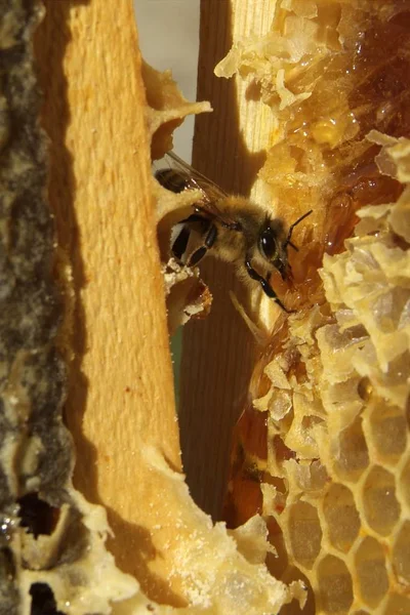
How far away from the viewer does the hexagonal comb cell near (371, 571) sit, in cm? approx. 7.7 centimetres
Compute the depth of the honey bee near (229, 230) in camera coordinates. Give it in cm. approx. 9.3 centimetres
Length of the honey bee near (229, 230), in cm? approx. 1.4 centimetres
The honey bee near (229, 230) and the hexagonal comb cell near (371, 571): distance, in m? approx. 0.031 metres
